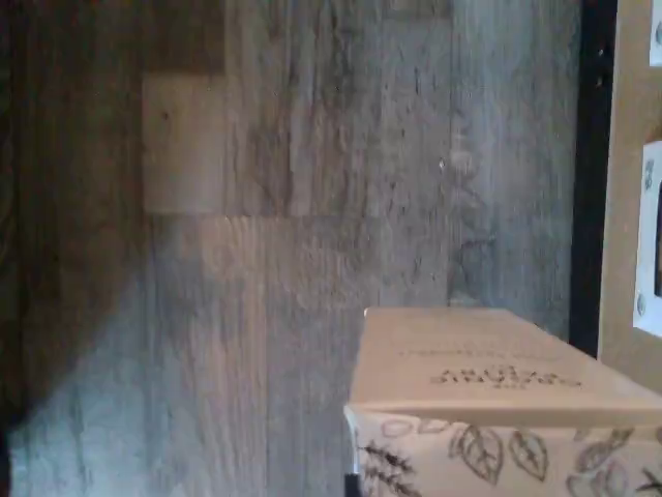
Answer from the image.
> How far does the camera sit from pixel <591, 254> in m?
It's about 0.444 meters away.
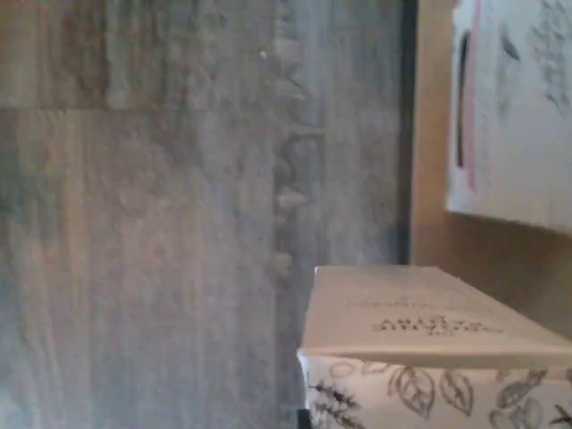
> How far does the camera sit from pixel <111, 393> in m?
It's about 0.425 meters away.
